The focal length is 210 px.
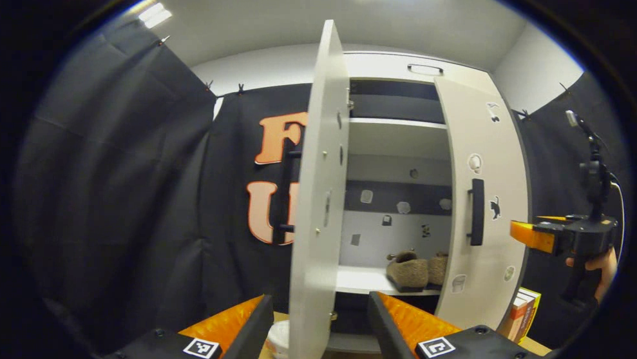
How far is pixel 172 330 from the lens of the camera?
466 mm

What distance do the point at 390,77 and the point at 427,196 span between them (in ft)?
1.551

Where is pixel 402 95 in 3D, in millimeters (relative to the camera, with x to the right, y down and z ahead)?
(273, -324, 595)

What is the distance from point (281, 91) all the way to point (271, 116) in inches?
8.50

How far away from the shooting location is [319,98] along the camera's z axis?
24.2cm

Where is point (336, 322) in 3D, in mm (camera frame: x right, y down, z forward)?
(54, 483, 476)

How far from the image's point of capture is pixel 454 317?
11.37 inches

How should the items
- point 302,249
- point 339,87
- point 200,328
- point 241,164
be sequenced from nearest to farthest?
point 200,328 < point 302,249 < point 339,87 < point 241,164

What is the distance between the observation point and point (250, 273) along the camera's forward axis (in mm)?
927

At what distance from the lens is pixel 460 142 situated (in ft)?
1.318

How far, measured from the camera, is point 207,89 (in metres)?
1.005

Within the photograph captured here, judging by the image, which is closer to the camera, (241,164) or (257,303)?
(257,303)

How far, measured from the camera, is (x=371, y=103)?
672 millimetres

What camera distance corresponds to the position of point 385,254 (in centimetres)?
65.8

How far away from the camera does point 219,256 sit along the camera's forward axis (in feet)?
2.827

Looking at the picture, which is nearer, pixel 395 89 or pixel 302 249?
pixel 302 249

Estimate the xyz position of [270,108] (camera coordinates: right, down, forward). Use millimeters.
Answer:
(-268, -464, 1093)

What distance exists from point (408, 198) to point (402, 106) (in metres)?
0.377

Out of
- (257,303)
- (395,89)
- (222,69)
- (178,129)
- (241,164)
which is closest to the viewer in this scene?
(257,303)

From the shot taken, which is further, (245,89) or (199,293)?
(245,89)

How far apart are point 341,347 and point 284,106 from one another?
1217mm

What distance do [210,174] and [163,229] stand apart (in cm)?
38.6

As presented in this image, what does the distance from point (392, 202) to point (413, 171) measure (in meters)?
0.149
